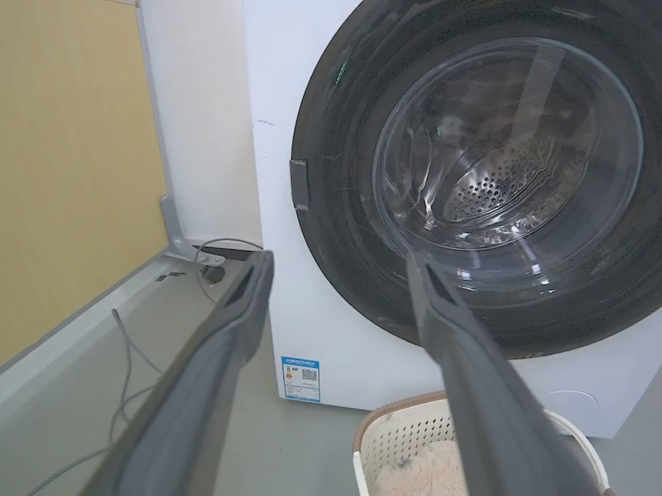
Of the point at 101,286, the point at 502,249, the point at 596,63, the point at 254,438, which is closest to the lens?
the point at 596,63

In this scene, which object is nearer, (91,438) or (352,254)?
(352,254)

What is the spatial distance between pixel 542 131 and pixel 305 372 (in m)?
0.53

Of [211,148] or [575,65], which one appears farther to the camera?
[211,148]

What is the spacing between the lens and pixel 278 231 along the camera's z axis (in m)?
0.49

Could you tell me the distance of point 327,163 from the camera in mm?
402

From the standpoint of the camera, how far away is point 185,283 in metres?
1.09

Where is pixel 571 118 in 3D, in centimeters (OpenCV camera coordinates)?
(28.4, -15.4, 37.5)

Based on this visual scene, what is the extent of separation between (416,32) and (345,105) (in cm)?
10.0

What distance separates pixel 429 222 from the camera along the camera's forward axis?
1.596 feet

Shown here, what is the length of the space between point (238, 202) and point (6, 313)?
61.8cm

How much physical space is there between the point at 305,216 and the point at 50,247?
67.3 cm

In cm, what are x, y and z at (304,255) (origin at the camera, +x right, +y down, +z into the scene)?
(-3.9, 1.1, 49.6)

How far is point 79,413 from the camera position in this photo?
68.4cm

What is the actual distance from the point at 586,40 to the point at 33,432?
104.2 cm

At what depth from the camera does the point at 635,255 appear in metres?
0.38

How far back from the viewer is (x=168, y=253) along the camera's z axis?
1.14 meters

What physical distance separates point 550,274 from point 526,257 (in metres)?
0.04

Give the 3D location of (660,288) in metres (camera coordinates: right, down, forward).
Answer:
(0.388, 0.049, 0.367)

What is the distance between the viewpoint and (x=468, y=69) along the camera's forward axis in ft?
1.19

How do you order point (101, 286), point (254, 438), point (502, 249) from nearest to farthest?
point (502, 249) → point (254, 438) → point (101, 286)

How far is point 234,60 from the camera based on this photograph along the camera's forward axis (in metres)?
0.91

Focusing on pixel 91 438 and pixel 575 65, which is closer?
pixel 575 65
